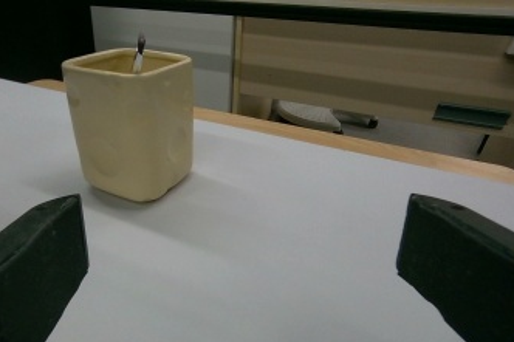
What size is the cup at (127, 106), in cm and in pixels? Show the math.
Real span: about 13.4 cm
Edge pixels: (127, 50), (127, 198)
Apparent span = 198 - 50 = 148 px
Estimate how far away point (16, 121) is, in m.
0.44
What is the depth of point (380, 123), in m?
2.12
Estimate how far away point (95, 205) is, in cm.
28.6
